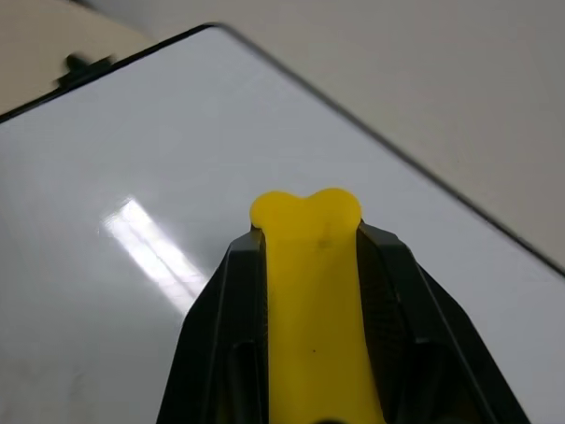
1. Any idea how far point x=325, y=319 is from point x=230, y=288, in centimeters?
3.0 cm
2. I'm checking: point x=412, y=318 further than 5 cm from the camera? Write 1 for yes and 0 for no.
1
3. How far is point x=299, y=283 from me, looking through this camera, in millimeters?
93 mm
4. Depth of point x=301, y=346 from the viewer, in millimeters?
85 mm
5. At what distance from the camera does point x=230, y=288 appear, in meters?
0.069 m
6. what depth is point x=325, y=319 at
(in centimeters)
8.9 cm
